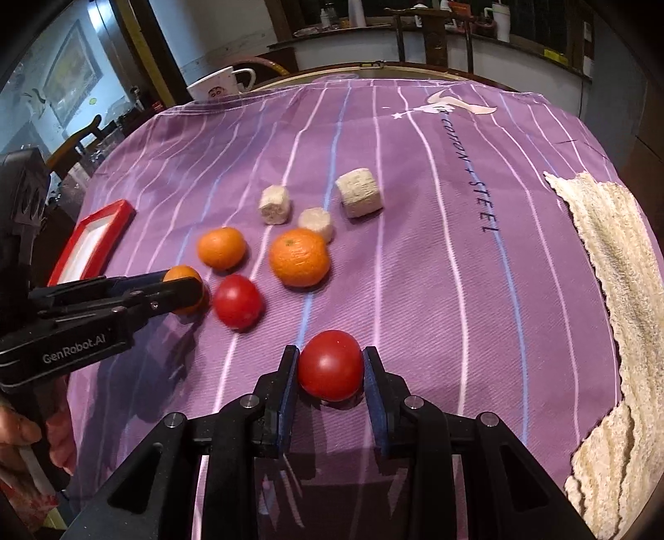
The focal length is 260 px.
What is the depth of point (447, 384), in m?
0.113
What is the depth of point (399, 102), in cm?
28.9
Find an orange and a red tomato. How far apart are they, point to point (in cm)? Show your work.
Orange: pixel (298, 256), depth ~ 14.0 cm
Red tomato: pixel (330, 364), depth ~ 10.5 cm
Difference across the image ~ 5.3 cm
Depth difference = 14.0 - 10.5 = 3.5 cm
Total distance = sqrt(difference across the image**2 + depth difference**2) = sqrt(5.3**2 + 3.5**2) = 6.4 cm
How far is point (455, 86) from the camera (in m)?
0.286
